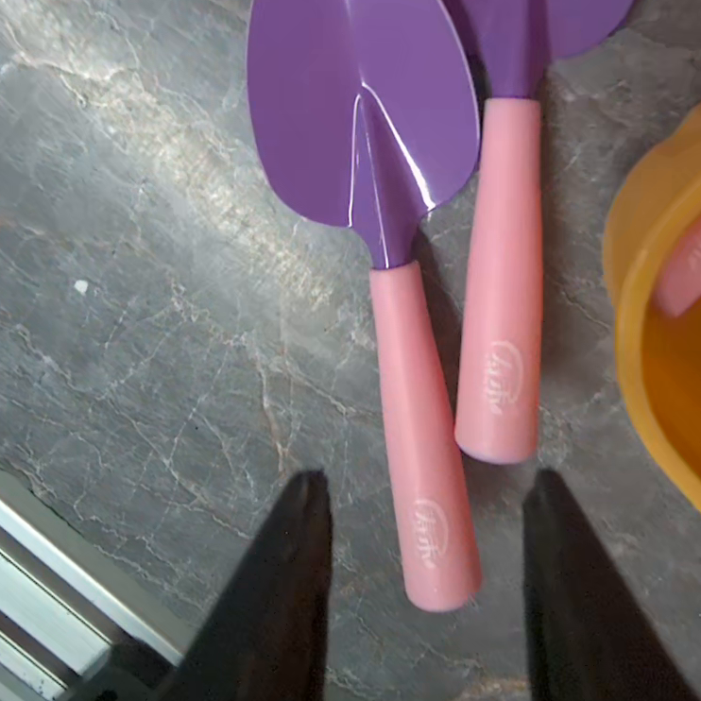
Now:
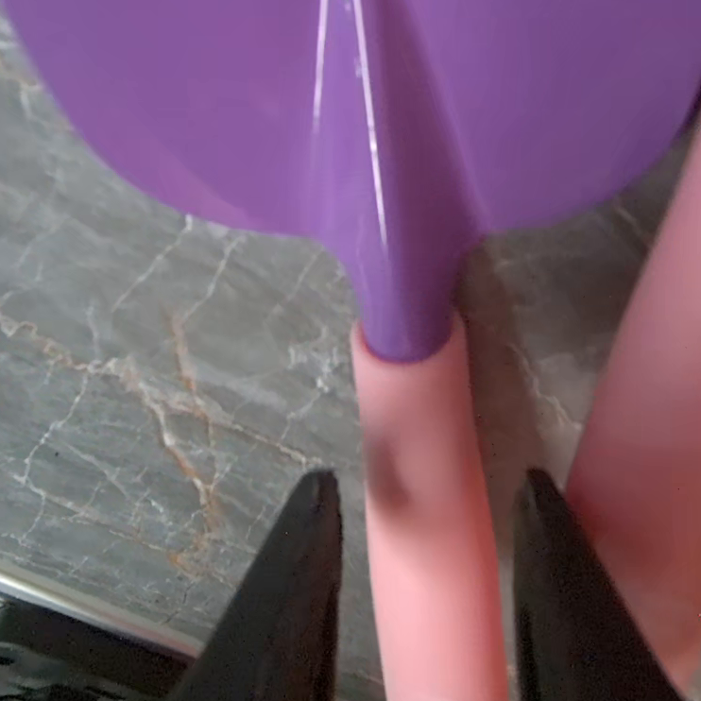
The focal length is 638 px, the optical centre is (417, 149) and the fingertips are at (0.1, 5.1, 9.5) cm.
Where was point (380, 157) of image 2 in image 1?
[376, 179]
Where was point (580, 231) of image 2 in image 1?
[459, 211]
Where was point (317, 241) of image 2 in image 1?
[352, 235]
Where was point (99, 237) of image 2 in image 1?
[253, 247]
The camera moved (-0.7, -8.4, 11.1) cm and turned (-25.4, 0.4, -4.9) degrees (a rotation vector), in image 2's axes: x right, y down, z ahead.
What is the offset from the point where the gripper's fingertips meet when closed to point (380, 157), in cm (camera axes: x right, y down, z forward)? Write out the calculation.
Same point in image 1: (376, 179)
Lens distortion: small
Without the rotation = (376, 179) rotated by (25.4, -0.4, 4.9) degrees = (378, -122)
Shift in y = -122 − 157 = -279 px
Pixels from centre = -122 − 149 = -271 px
Depth = (focal length × move down − pixels from centre × move ahead) ÷ shift = (638 × (-8.4) − (-271) × 11.1) ÷ (-279) = (-5359.2 − (-3008.1)) ÷ (-279) = -2351.1 ÷ (-279) = 8.4 cm
Right of the camera = (x − centre x) × depth ÷ focal length = (380 − 417) × 8.4 ÷ 638 = -0.5 cm
Down from the camera = (y − centre y) × depth ÷ focal length = (157 − 149) × 8.4 ÷ 638 = 0.1 cm
Offset = (right, down, depth) − fingertips = (-0.5, 0.1, 8.4) − (0.1, 5.1, 9.5) = (-0.6, -5.0, -1.1) cm
Between the fingers? no
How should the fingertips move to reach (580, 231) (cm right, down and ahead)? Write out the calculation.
Same point in image 1: (459, 211)
Lens distortion: small
Without the rotation = (459, 211) rotated by (25.4, -0.4, 4.9) degrees = (464, -77)
Shift in y = -77 − 231 = -308 px
Pixels from centre = -77 − 149 = -226 px
Depth = (focal length × move down − pixels from centre × move ahead) ÷ shift = (638 × (-8.4) − (-226) × 11.1) ÷ (-308) = (-5359.2 − (-2508.6)) ÷ (-308) = -2850.6 ÷ (-308) = 9.3 cm
Right of the camera = (x − centre x) × depth ÷ focal length = (580 − 417) × 9.3 ÷ 638 = 2.4 cm
Down from the camera = (y − centre y) × depth ÷ focal length = (231 − 149) × 9.3 ÷ 638 = 1.2 cm
Offset = (right, down, depth) − fingertips = (2.4, 1.2, 9.3) − (0.1, 5.1, 9.5) = (2.3, -3.9, -0.2) cm
Between the fingers? no
